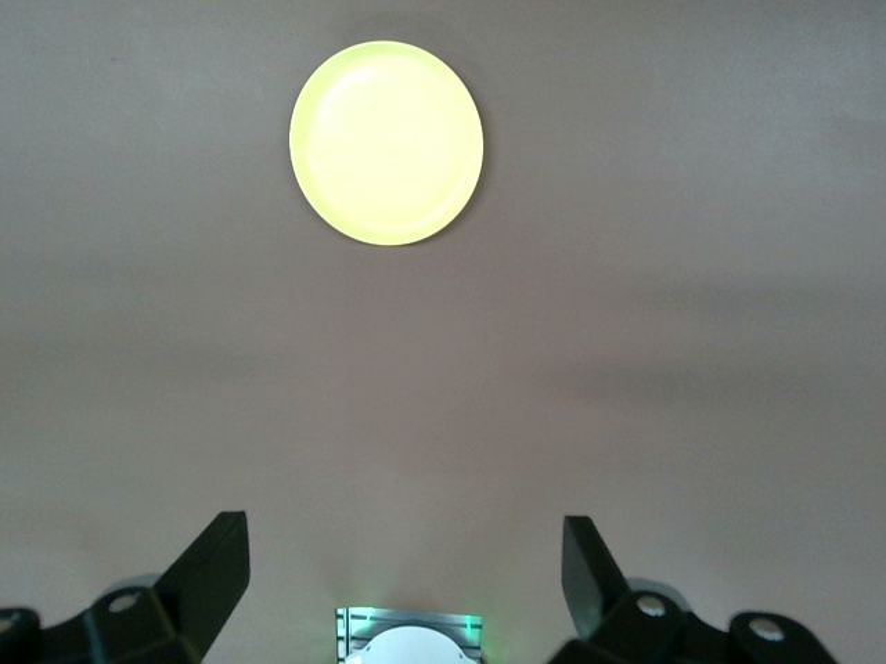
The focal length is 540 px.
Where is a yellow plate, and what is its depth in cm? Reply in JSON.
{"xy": [385, 132], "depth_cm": 51.5}
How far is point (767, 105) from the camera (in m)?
0.497
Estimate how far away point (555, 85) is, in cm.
50.0
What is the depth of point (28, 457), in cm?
65.4
